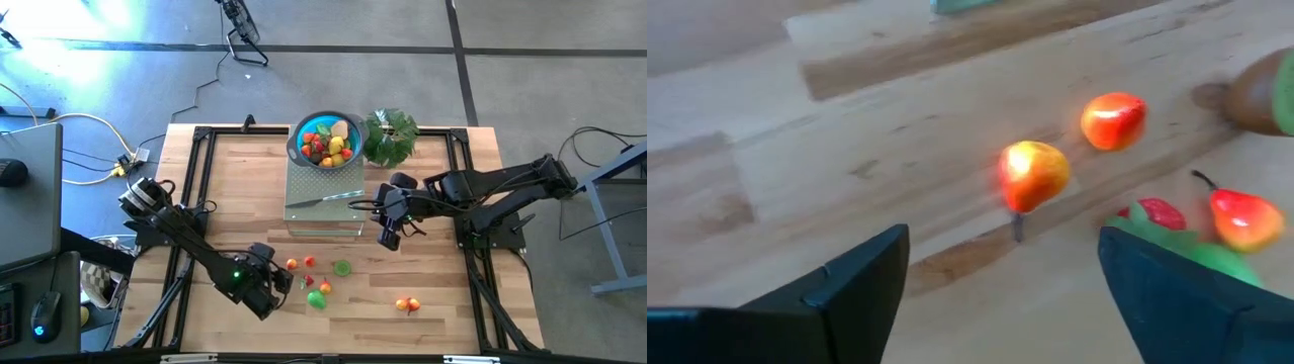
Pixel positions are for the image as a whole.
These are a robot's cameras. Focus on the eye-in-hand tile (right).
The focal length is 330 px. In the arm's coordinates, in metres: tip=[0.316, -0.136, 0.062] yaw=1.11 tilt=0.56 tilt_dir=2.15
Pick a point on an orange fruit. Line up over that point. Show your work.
Orange fruit: at (1032, 174)
Spot straight below the gripper: (960, 236)
Error right in the picture ≈ 0.025 m
Error up in the picture ≈ 0.028 m
Picture right, in the arm's axes = (cos(yaw), sin(yaw)) = (cos(1.11), sin(1.11)) = (0.445, 0.896)
Picture up, in the arm's axes = (-sin(yaw), cos(yaw)) = (-0.896, 0.445)
Move = error right * picture right + error up * picture up = 0.025 * (0.445, 0.896) + 0.028 * (-0.896, 0.445) = (-0.014, 0.035) m
Target = tip + move = (0.316, -0.136) + (-0.014, 0.035) = (0.302, -0.101) m
Distance to move = sqrt((-0.014)^2 + 0.035^2) = 0.038 m
Already lined up (within 0.02 m)? 0.038 >= 0.02, so no
